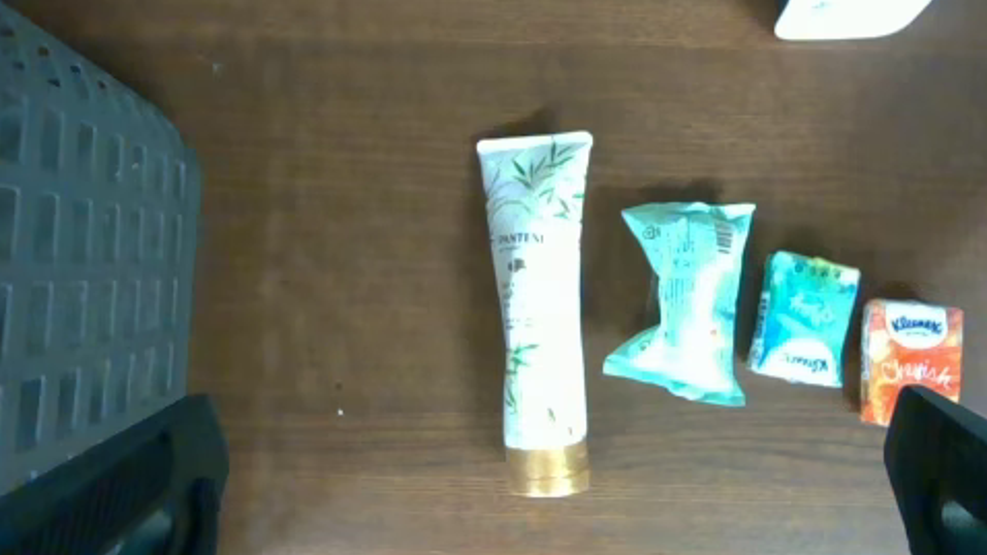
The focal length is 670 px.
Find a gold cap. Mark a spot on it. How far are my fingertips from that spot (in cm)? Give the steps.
Where the fingertips would meet: at (555, 428), depth ≈ 9.5 cm
Gold cap: at (548, 471), depth ≈ 37.7 cm
Ahead = object depth - fingertip depth = 37.7 - 9.5 = 28.2 cm
Right of the fingertips ≈ -0.7 cm
Down from the fingertips ≈ 12.5 cm
Total distance = √(ahead² + right² + down²) = √(28.2² + (-0.7)² + 12.5²) = 30.9 cm
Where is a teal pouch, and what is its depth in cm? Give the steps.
Pixel: (676, 355)
Edges: (673, 392), (683, 205)
Size in the image = √((683 - 673)² + (392 - 205)²) = 187 px
Actual size ≈ 11.1 cm
Depth = focal length × actual size / size in the image = 670 × 11.1 / 187 = 39.8 cm
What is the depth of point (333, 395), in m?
0.423
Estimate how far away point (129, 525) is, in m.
0.075
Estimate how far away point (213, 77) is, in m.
0.447
